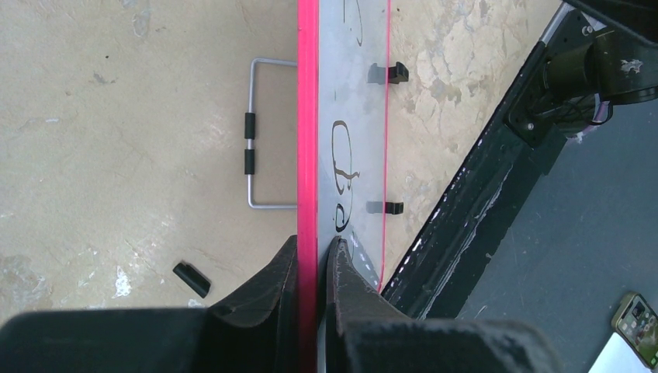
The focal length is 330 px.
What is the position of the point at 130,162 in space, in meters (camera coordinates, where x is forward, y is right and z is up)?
(0.308, -0.190, 0.025)

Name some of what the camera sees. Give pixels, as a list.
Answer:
- wire stand [250,126]

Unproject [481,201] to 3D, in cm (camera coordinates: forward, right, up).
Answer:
(44.2, 19.6, -1.6)

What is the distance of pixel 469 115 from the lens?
0.431 metres

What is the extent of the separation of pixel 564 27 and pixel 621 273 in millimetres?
407

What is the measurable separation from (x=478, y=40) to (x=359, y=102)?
0.326 meters

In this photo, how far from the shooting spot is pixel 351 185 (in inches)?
6.65

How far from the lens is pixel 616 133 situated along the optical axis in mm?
517

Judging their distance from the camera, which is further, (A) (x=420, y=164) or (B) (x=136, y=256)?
(A) (x=420, y=164)

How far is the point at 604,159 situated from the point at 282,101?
1.658 feet

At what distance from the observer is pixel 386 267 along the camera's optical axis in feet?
1.339

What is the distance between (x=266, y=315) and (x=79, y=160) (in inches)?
12.48

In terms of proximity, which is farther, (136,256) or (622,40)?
(622,40)

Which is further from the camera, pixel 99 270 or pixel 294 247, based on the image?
pixel 99 270

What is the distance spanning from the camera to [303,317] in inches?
4.17

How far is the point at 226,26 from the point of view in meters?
0.325

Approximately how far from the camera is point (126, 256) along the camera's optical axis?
314 mm

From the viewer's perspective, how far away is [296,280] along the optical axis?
0.104 m
